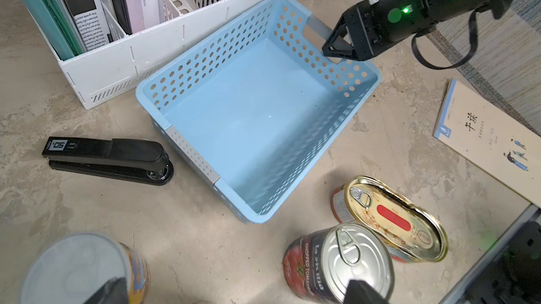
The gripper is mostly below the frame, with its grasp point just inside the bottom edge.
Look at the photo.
how far sideways is the black stapler @ column 134, row 160 from the tool tip
In inches, please. Answer in JSON. Use signs: + is left.
Answer:
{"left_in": 4.7}
Give the horizontal offset in the image from the fingertips to the blue basket @ column 252, row 104. In inches, please. Answer in JSON. Count left as positive.
Answer:
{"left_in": -0.8}
Quick check: fingertips to the black stapler @ column 134, row 160, along the approach axis, how far? In inches, please. Answer in JSON.
Answer:
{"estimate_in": 7.6}
